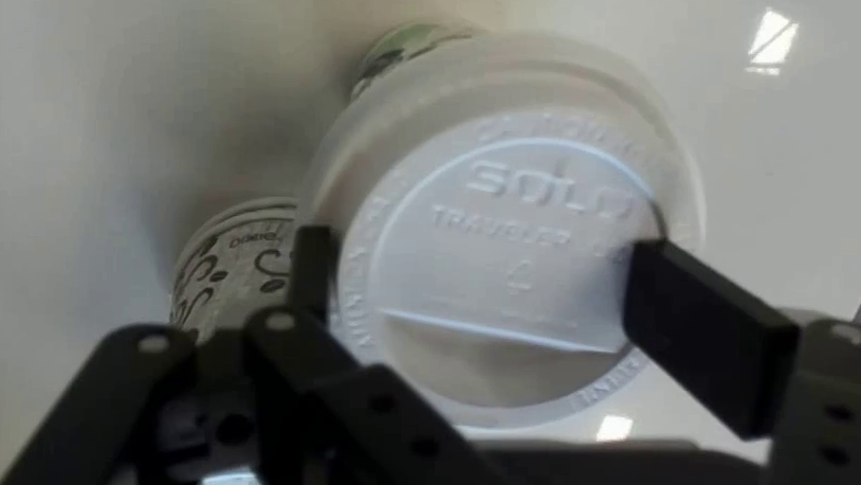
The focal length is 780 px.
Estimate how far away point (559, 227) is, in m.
0.15
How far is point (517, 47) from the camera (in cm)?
16.0
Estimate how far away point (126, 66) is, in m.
0.27
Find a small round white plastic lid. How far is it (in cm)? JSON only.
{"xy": [505, 166], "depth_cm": 14.8}
